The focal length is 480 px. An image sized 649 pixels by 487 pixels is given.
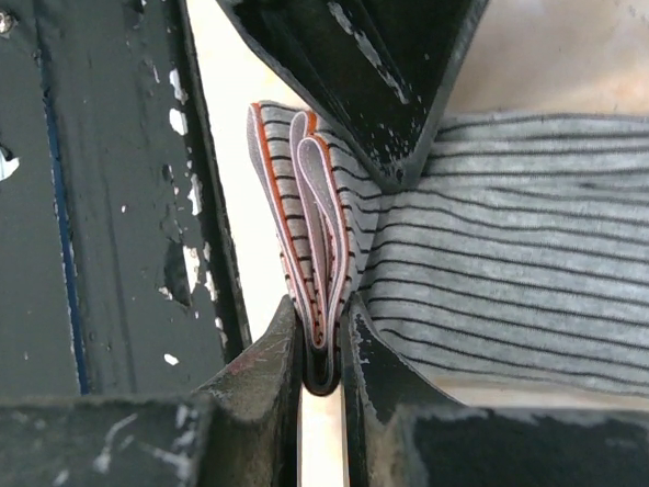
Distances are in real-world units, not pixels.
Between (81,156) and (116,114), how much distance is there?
0.023m

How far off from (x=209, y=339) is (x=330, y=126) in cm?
9.3

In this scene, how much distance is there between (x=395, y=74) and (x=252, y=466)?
104 millimetres

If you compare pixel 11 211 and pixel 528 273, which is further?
pixel 11 211

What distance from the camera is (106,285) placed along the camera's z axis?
0.194 metres

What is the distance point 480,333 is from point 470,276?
0.063 feet

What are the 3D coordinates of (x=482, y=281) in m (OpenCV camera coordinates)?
(0.054, 0.013, 0.159)

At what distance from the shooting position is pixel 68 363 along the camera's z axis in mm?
191

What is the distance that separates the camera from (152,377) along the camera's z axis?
0.185 meters

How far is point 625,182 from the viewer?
0.149 meters

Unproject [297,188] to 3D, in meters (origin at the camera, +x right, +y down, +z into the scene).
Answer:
(-0.008, -0.016, 0.137)

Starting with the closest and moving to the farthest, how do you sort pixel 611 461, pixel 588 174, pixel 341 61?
pixel 611 461, pixel 341 61, pixel 588 174

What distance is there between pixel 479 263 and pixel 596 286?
0.037 meters

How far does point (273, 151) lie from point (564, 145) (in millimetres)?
97

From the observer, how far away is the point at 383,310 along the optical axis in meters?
0.166

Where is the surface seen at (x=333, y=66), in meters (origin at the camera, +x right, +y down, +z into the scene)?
(0.003, -0.048, 0.127)

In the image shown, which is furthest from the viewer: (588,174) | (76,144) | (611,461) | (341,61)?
(76,144)

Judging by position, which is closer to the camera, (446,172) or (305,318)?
(305,318)

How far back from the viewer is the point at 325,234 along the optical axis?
0.133m

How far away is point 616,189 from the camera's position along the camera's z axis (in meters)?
0.150

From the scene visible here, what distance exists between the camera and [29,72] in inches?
8.31

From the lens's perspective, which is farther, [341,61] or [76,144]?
[76,144]

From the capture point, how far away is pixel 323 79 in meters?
0.131
